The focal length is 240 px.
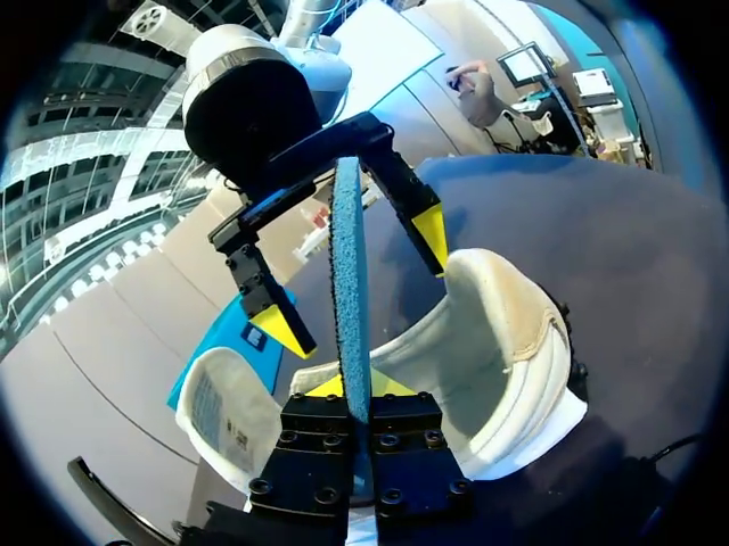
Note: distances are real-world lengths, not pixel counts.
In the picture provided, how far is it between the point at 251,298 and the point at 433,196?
0.385 feet

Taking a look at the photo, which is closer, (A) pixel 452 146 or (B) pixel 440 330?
(B) pixel 440 330

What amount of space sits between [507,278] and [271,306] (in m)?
0.116

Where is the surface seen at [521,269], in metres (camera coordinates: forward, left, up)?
(0.203, -0.158, 0.010)

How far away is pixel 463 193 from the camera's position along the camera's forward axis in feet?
1.361

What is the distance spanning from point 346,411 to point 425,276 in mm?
262

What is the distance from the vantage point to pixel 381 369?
0.443ft

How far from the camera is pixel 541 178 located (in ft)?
0.859

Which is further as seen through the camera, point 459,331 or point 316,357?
point 316,357

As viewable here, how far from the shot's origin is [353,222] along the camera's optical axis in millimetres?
61

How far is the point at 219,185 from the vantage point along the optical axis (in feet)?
7.260

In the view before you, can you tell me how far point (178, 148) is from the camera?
3976 mm

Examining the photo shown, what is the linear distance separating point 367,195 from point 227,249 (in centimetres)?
157.3

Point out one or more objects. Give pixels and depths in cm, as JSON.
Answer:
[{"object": "insole", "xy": [347, 286], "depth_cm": 6.2}]

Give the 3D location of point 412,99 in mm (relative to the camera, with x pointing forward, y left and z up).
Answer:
(1534, -412, 1462)

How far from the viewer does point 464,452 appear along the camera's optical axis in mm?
64

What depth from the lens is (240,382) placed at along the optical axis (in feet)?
0.340

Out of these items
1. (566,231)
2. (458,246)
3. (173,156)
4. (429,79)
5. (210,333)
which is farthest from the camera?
(173,156)
